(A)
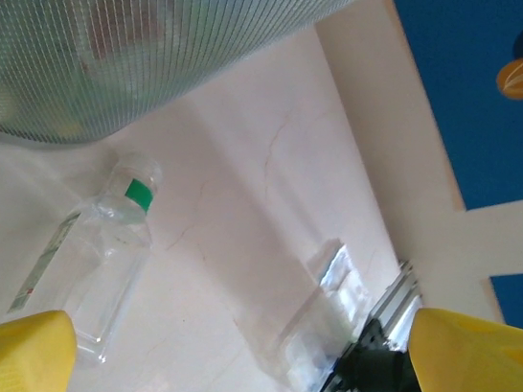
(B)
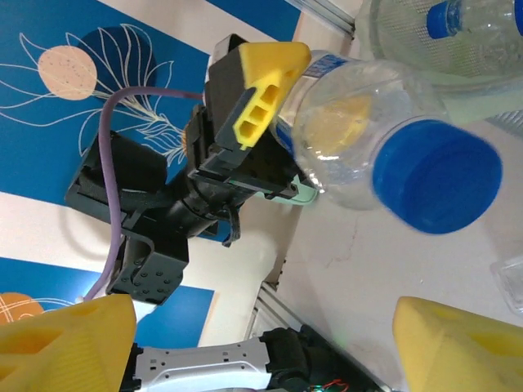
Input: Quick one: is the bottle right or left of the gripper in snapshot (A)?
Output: left
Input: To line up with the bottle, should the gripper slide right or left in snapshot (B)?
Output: right
